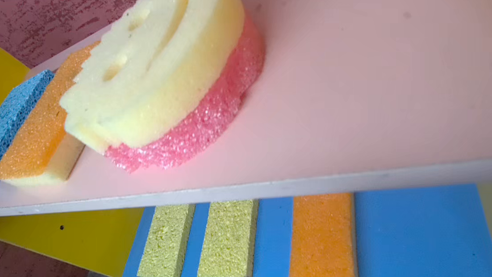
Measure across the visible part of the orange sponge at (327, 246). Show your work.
Real size ≈ 6.8 cm
Opposite edges: (291, 248), (355, 246)
Size in the image = √((355 - 291)² + (248 - 246)²) = 64 px
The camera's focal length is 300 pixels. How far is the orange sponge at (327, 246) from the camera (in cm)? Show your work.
Distance from the camera = focal length · real size / size in the image = 300 · 6.8 / 64 = 31.9 cm
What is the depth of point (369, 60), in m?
0.115
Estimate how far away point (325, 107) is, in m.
0.115
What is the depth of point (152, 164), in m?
0.155
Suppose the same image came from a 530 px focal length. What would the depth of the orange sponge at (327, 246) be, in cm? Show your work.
Distance from the camera = focal length · real size / size in the image = 530 · 6.8 / 64 = 56.3 cm
